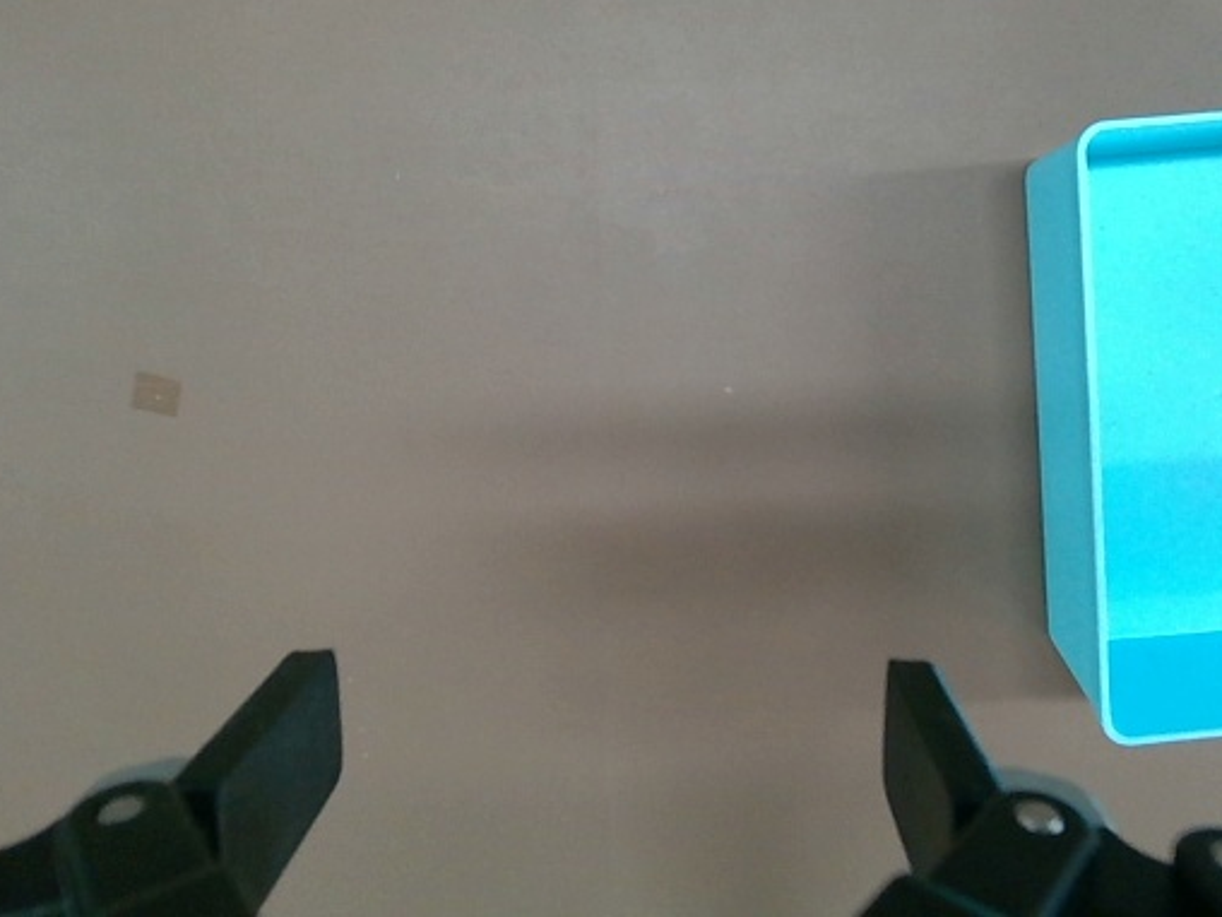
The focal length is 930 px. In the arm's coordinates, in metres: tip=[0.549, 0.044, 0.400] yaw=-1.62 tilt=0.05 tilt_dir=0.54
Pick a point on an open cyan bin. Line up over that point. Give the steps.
Open cyan bin: at (1062, 439)
Going straight down, the gripper lands at: (677, 392)
Error right in the picture ≈ 0.217 m
Error up in the picture ≈ -0.023 m
Picture right, in the arm's axes = (cos(yaw), sin(yaw)) = (cos(-1.62), sin(-1.62)) = (-0.049, -0.999)
Picture up, in the arm's axes = (-sin(yaw), cos(yaw)) = (0.999, -0.049)
Move = error right × picture right + error up × picture up = 0.217 × (-0.049, -0.999) + (-0.023) × (0.999, -0.049) = (-0.034, -0.216) m
New position = tip + move = (0.549, 0.044) + (-0.034, -0.216) = (0.515, -0.172) m
Distance to move = √((-0.034)² + (-0.216)²) = 0.219 m
Already lined up (within 0.02 m)? 0.219 ≥ 0.02, so no
